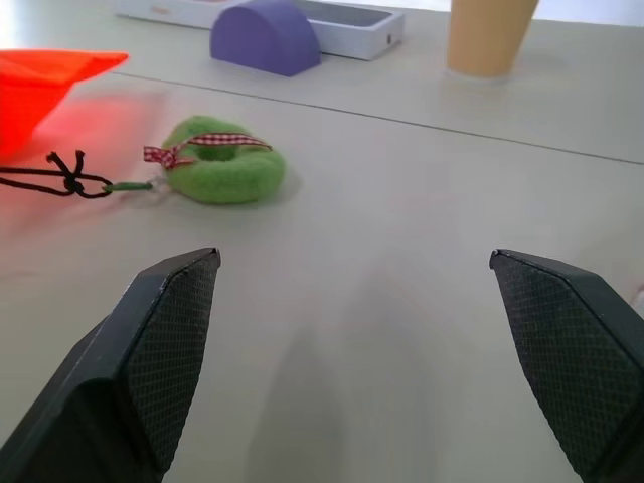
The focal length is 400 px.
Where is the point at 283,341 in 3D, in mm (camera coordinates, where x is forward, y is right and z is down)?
(136, -12, 35)

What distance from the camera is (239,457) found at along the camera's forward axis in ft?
0.341

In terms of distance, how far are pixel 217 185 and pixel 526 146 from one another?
194 millimetres

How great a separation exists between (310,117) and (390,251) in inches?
5.84

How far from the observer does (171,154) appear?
19.9 centimetres

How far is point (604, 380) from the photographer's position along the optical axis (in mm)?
62

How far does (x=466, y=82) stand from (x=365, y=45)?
0.099 metres

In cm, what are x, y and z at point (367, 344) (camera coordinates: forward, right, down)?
(13.5, 1.7, 3.6)

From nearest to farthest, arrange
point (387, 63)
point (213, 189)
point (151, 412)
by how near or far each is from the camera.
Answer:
point (151, 412) < point (213, 189) < point (387, 63)

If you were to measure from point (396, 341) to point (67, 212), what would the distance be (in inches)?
6.61

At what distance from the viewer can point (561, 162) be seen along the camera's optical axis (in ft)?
0.772

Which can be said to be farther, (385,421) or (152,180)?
(152,180)

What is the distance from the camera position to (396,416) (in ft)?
0.383

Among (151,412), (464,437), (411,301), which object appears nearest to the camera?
(151,412)

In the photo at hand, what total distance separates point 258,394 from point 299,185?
12.0 cm

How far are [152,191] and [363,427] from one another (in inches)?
6.28

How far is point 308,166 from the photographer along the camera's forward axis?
228 mm

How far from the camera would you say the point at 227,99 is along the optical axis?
1.011 ft

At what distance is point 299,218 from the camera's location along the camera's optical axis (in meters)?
0.190

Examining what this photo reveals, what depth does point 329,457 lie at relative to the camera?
10.8cm

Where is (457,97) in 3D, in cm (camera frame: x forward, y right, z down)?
(31.8, 11.3, -11.6)

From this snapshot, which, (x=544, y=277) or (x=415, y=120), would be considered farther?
(x=415, y=120)

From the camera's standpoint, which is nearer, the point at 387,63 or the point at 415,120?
the point at 415,120
